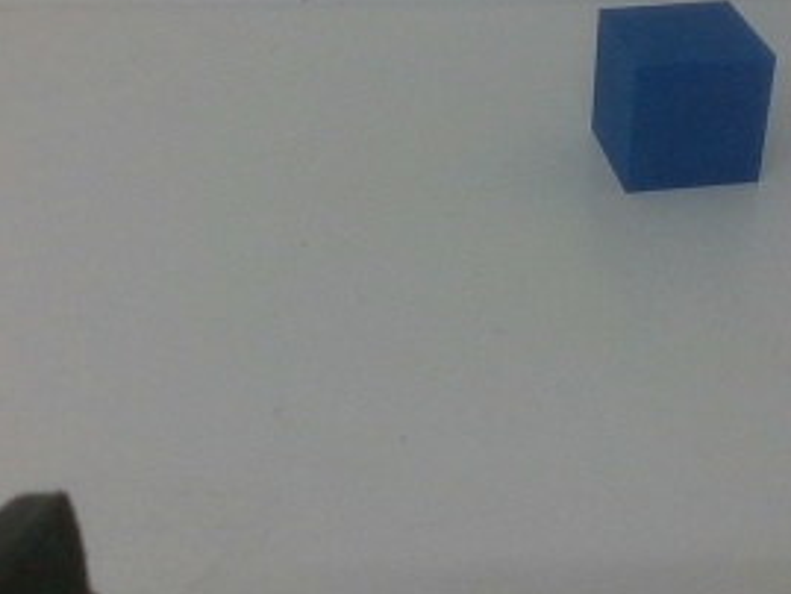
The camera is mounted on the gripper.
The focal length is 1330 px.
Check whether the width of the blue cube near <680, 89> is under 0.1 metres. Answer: yes
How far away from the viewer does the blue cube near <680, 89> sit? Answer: ~0.460 metres
